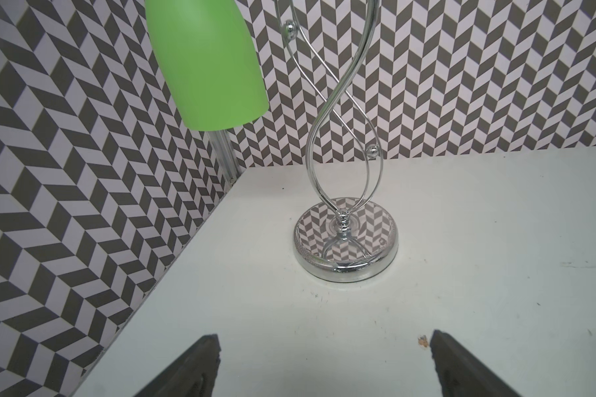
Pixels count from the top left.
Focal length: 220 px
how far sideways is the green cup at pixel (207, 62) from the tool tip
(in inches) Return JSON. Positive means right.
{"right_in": -3}
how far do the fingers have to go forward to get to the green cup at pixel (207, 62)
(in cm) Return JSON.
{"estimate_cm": 14}
